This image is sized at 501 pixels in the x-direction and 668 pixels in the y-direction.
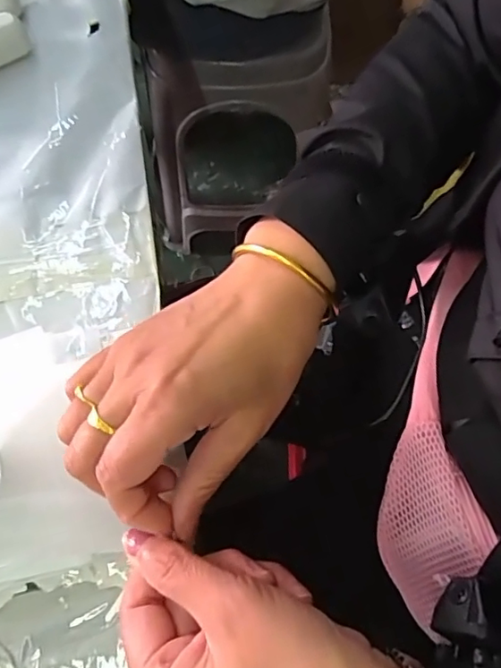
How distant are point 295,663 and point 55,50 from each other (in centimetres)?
43.0

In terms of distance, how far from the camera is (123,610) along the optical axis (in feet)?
0.841

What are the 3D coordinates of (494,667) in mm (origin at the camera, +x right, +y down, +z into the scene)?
(109, 149, 255)

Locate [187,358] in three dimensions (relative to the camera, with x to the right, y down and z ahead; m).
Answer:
(-0.027, 0.010, 0.241)

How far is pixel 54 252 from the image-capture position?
1.176 feet

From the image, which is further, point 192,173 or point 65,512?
point 192,173

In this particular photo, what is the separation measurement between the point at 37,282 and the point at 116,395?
0.452 ft

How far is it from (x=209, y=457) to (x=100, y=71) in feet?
0.994

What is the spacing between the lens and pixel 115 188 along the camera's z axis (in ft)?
1.231

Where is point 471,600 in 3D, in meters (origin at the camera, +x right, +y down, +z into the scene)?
(0.107, 0.128, 0.274)

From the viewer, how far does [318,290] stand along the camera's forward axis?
0.896 feet

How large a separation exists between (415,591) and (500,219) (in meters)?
0.242

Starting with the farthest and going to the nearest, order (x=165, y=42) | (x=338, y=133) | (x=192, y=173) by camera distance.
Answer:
(x=192, y=173) > (x=165, y=42) > (x=338, y=133)

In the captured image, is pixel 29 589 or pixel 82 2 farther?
pixel 82 2

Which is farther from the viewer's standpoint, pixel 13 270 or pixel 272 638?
pixel 13 270

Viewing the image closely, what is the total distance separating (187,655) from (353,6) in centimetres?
116.3

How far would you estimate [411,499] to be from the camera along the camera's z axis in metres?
0.345

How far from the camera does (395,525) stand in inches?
13.97

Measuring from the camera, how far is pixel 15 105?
1.335 ft

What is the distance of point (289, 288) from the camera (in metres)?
0.265

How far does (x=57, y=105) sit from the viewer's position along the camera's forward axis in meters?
0.398

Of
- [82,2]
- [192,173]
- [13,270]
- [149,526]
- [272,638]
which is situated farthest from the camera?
[192,173]

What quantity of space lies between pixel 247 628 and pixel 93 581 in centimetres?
9.9
